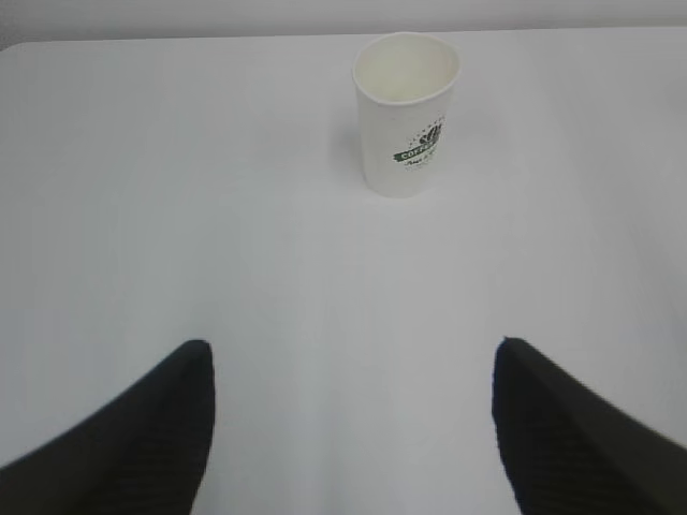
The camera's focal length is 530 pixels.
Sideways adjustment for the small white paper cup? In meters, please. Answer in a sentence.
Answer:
The TCP must translate sideways to align with the small white paper cup, by 0.041 metres to the right.
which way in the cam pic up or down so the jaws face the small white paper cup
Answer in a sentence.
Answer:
In this camera frame, the fingers aim at the small white paper cup once they move up.
